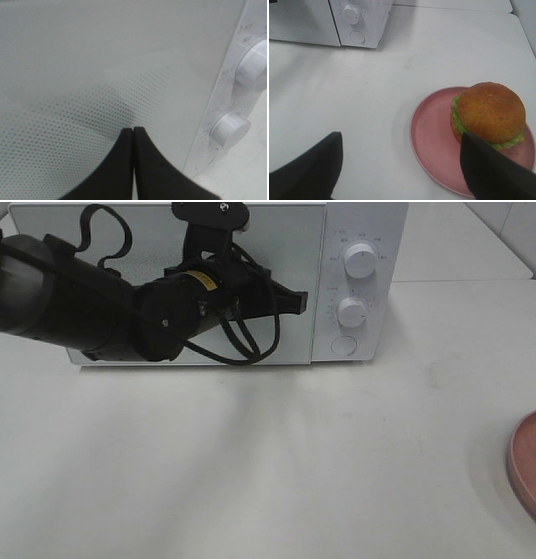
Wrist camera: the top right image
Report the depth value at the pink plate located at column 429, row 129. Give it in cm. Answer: 38 cm.
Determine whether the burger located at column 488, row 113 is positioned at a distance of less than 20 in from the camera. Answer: Yes.
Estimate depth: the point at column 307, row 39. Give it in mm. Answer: 527 mm.
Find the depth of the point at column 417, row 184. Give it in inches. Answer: 13 in.
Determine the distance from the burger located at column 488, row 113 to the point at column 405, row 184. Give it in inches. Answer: 7 in.
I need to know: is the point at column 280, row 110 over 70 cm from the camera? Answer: No.
